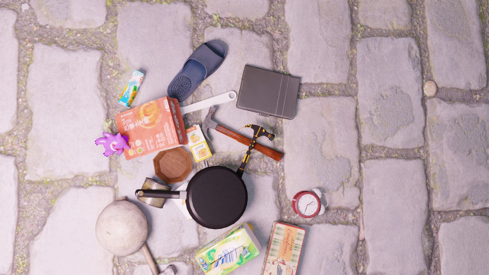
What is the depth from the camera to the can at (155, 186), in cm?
114.0
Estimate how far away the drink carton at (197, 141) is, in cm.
119.3
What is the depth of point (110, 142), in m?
1.11
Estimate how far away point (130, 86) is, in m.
1.16
